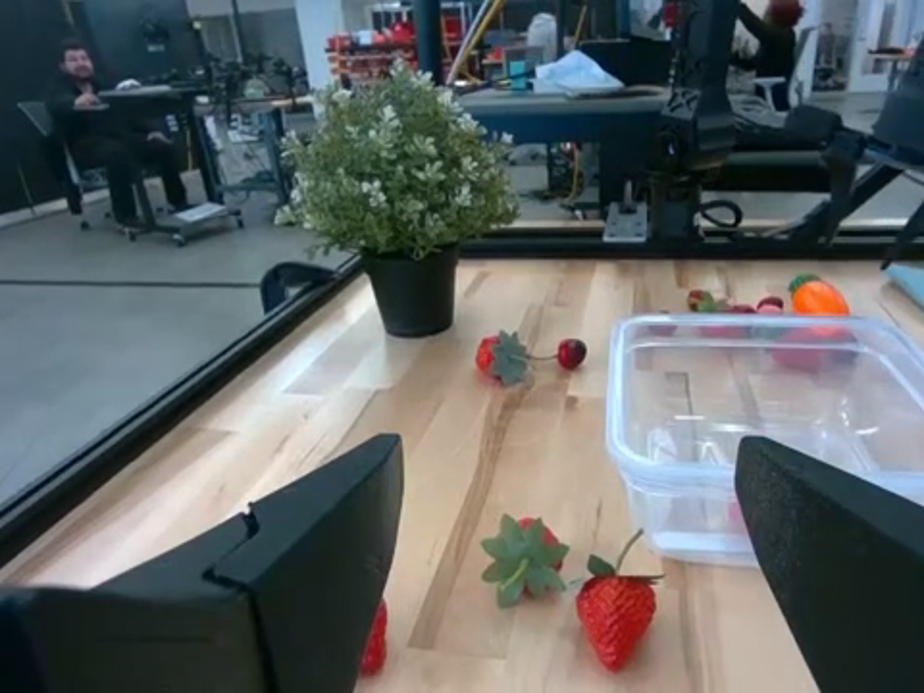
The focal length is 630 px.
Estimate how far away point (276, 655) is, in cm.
6.2
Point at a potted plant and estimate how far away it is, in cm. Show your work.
Position in the image: (405, 191)
Edges: (350, 248), (469, 117)
Size in the image = sqrt((469 - 350)^2 + (248 - 117)^2) = 177 px
Actual size: about 13.7 cm
Distance from the camera = focal length * actual size / size in the image = 630 * 13.7 / 177 = 48.8 cm
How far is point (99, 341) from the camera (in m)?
2.347
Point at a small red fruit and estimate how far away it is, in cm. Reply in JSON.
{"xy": [572, 349], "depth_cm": 47.7}
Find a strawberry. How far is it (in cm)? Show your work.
Position in the image: (615, 603)
Edges: (582, 621), (654, 588)
Size in the image = sqrt((654 - 582)^2 + (621 - 588)^2) = 79 px
Actual size: about 3.3 cm
Distance from the camera = focal length * actual size / size in the image = 630 * 3.3 / 79 = 26.3 cm
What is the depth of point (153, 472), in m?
0.392
